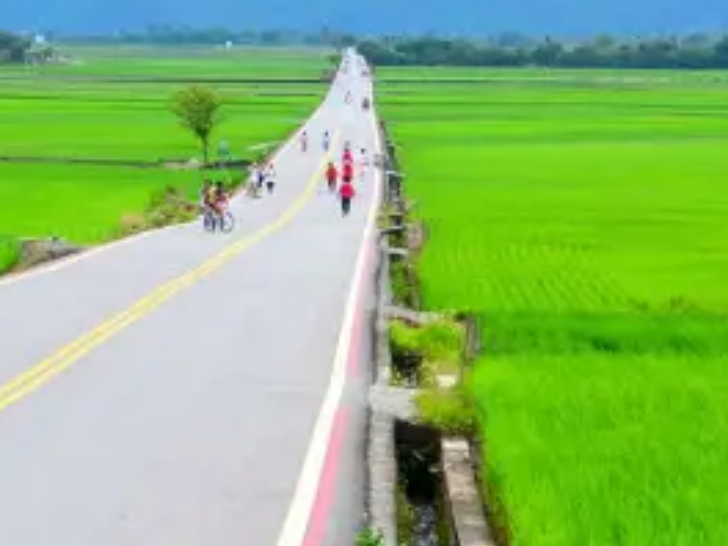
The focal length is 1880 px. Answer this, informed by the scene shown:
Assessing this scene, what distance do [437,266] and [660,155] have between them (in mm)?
38752

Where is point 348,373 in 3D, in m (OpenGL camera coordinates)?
(-0.16, -1.05, -19.72)

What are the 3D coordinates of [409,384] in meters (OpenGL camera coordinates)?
(0.48, -1.18, -20.05)

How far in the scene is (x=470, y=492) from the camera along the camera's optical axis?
14.1 metres

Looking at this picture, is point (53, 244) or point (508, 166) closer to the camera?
point (53, 244)

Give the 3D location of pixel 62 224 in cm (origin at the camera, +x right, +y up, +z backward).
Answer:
(-663, 106, -4090)

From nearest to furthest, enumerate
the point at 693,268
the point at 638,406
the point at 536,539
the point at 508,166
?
the point at 536,539 → the point at 638,406 → the point at 693,268 → the point at 508,166

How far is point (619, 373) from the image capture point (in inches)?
784

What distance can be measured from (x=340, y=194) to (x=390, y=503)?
3317cm

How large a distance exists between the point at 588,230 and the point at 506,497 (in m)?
30.5

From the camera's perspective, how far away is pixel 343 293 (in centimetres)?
2790

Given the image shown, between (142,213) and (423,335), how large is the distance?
2249 centimetres

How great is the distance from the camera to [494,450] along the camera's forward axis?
14.5 m

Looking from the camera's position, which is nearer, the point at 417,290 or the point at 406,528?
the point at 406,528

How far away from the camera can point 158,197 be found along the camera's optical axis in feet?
165

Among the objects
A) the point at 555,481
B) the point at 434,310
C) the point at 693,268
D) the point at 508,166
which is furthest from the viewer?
the point at 508,166

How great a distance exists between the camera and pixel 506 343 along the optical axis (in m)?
23.0

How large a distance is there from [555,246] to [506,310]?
1234 centimetres

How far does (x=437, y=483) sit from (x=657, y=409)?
256cm

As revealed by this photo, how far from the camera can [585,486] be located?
42.8ft

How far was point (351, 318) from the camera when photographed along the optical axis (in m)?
24.8

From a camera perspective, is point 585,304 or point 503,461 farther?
point 585,304

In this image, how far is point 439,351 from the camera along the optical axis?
22.2 metres
